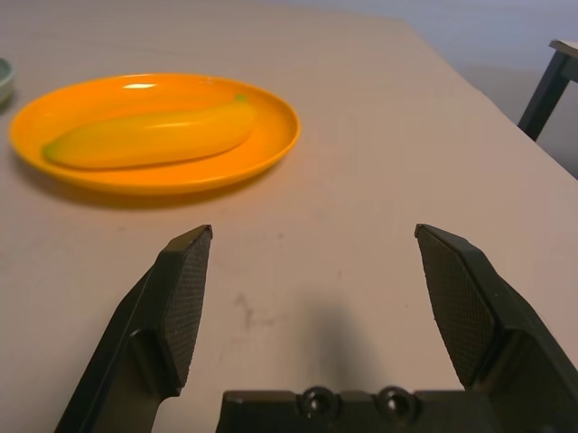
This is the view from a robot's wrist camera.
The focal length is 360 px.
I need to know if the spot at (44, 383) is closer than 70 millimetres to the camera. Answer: No
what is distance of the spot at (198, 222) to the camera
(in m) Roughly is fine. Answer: 0.22 metres
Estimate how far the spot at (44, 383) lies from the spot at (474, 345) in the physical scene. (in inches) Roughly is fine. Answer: 6 inches
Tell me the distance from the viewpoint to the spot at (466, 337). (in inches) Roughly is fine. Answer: 4 inches
